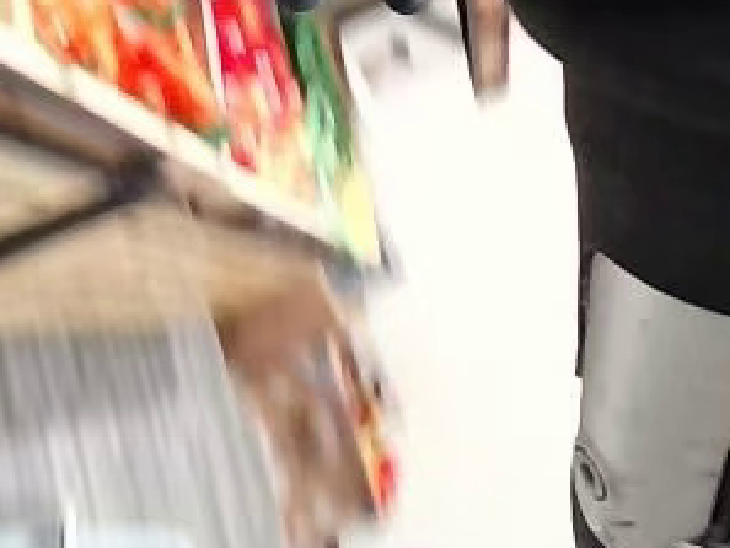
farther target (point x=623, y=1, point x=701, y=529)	point x=701, y=529
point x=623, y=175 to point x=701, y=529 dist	2.1 inches
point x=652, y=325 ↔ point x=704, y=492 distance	1.0 inches
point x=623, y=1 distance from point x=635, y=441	2.3 inches
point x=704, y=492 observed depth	3.8 inches
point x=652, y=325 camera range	3.4 inches
